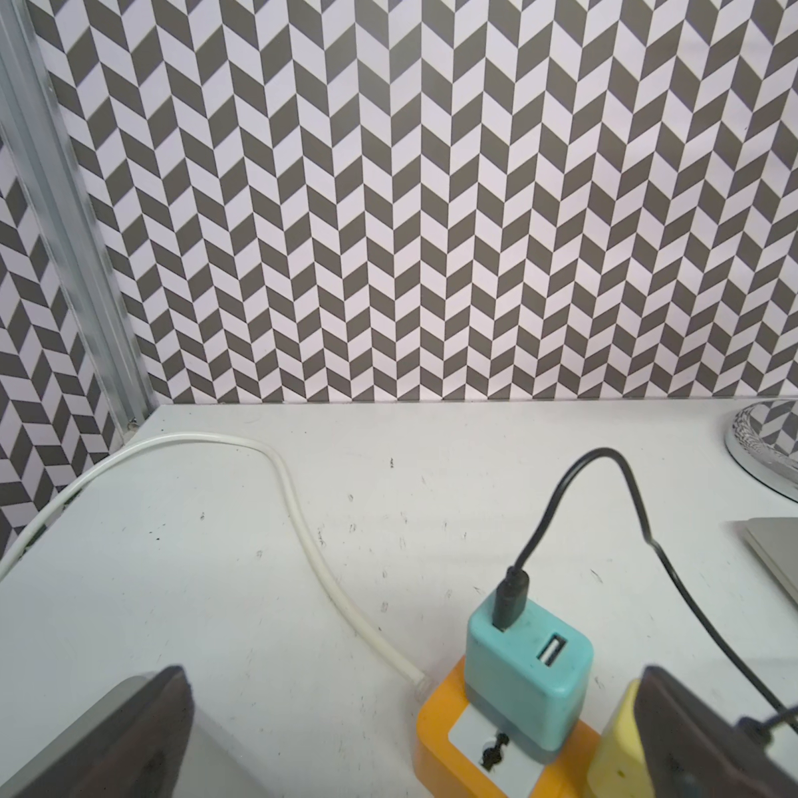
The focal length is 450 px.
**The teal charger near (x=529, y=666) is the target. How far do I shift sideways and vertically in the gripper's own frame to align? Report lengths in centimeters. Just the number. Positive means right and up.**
[4.9, -4.6]

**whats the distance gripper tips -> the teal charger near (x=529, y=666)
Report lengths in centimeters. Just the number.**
7.6

